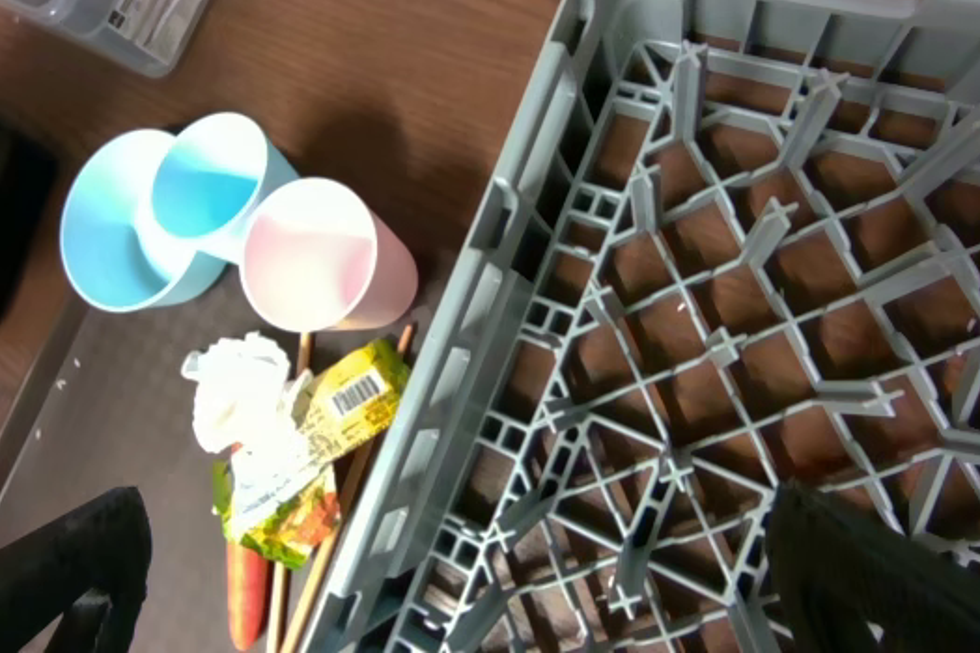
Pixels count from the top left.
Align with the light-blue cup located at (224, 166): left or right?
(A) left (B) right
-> A
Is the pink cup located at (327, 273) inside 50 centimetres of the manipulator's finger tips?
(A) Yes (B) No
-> A
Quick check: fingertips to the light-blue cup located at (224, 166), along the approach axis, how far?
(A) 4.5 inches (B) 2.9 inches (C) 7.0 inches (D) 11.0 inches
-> D
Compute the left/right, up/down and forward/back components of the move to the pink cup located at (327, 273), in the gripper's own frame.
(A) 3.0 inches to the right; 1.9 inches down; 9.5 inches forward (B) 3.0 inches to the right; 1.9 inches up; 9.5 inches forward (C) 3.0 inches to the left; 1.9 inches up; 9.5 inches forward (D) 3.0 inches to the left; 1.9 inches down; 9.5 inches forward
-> D
